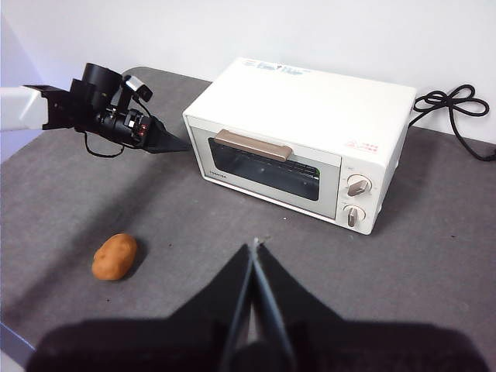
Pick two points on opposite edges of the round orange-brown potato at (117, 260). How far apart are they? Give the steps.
Actual span: about 6.5 cm
Edge pixels: (101, 245), (128, 270)
Span in the image = sqrt((128 - 101)^2 + (270 - 245)^2) = 37 px
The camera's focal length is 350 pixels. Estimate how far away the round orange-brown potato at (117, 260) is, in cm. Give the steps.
Distance = focal length * actual span / span in the image = 350 * 6.5 / 37 = 61.5 cm
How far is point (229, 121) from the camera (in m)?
0.599
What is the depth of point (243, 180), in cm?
69.5
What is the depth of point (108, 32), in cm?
112.8
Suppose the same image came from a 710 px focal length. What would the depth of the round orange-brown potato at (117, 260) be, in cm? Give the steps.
Distance = focal length * actual span / span in the image = 710 * 6.5 / 37 = 124.7 cm
